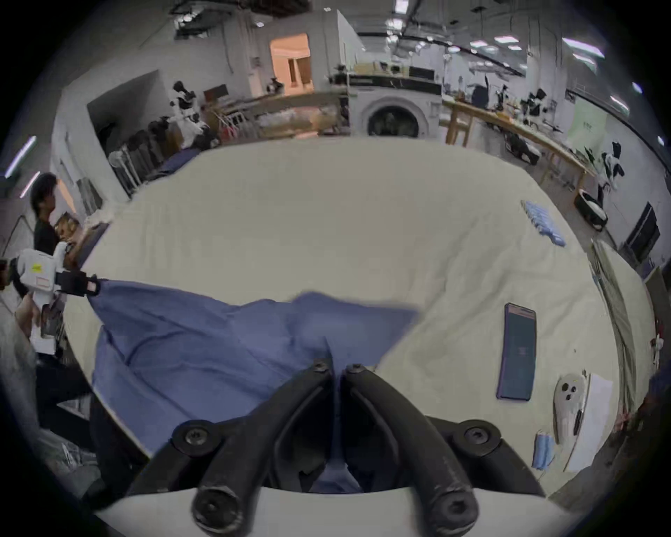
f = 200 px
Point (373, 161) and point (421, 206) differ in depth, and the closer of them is point (421, 206).
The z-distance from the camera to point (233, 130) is 317.6 cm.
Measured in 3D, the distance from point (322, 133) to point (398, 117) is 62.5 cm.
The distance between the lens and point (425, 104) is 86.5 cm.
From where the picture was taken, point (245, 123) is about 324.1 cm away.
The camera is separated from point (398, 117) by 100.7 cm.
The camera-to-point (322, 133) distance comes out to 134.2 cm.
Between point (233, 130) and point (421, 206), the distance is 456.8 cm.
